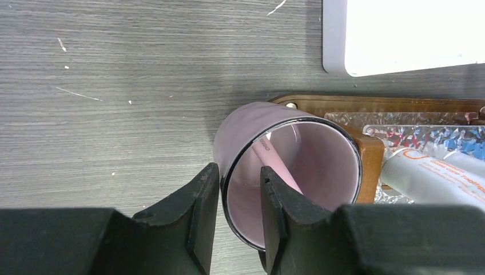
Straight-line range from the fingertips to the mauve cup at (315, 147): 2.6 inches.
